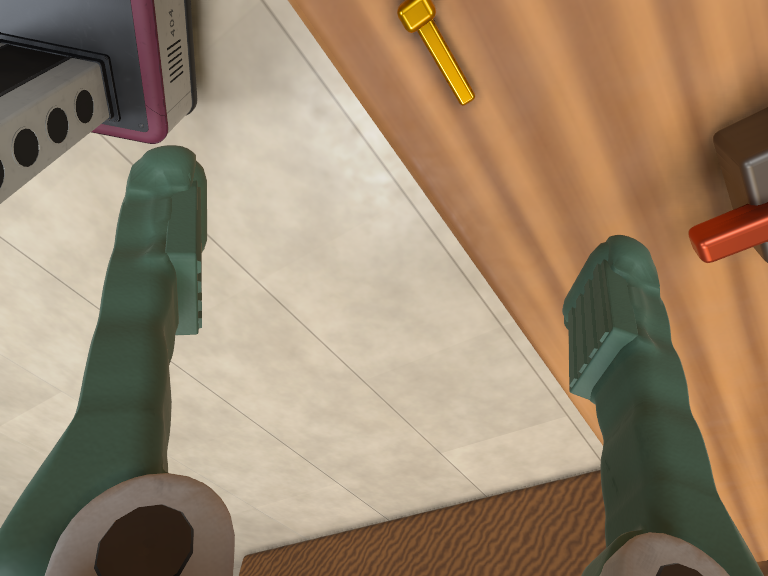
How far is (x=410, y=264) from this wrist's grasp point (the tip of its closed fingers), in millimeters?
1303

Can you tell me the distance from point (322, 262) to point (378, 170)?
0.346m

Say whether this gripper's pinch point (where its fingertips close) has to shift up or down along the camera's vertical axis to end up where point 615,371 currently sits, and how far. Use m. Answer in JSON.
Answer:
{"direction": "down", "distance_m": 0.032}

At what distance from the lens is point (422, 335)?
1624 mm

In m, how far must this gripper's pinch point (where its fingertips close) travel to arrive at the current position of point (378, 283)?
1.356

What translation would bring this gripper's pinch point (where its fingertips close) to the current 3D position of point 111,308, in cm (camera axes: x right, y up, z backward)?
(-4.9, -1.7, 5.4)

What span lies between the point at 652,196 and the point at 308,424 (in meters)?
1.813

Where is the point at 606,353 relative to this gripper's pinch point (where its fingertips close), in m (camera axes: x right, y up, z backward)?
(0.044, -0.028, 0.027)

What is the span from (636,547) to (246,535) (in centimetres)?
312.8

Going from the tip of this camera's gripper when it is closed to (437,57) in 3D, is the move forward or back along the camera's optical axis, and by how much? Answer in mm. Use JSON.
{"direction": "forward", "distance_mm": 189}

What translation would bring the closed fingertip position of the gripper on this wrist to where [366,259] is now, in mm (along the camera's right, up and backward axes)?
(-55, 69, -1299)

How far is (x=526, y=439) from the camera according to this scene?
1968 millimetres

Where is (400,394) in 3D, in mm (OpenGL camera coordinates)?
(61, -396, -1836)

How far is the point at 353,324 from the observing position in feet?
5.292

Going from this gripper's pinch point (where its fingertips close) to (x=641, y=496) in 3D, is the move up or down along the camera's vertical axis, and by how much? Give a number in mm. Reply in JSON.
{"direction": "down", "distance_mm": 47}

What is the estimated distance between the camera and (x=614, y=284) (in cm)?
11.8

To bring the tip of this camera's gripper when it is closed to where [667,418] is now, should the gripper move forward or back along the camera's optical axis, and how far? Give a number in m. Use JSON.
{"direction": "back", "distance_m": 0.047}

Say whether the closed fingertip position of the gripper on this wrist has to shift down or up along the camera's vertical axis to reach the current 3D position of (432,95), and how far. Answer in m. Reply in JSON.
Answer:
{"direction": "up", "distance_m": 0.122}

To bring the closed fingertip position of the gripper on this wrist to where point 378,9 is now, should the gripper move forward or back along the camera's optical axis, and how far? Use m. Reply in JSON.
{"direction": "forward", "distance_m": 0.181}

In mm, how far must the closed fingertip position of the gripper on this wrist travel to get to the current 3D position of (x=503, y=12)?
249
